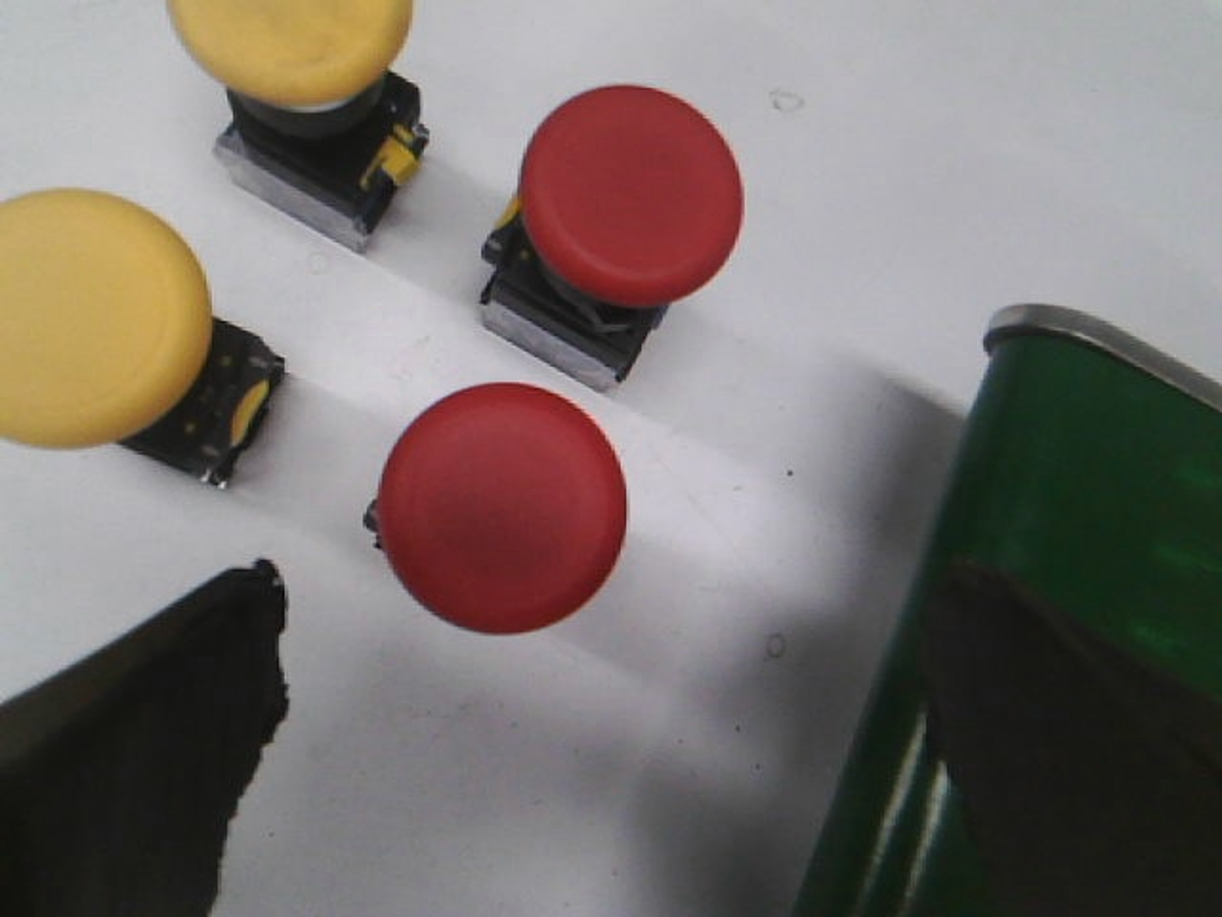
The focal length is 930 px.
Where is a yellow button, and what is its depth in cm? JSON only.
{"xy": [104, 287], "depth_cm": 13.6}
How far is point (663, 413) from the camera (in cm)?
22.9
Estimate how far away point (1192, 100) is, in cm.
27.7
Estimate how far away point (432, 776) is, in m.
0.205
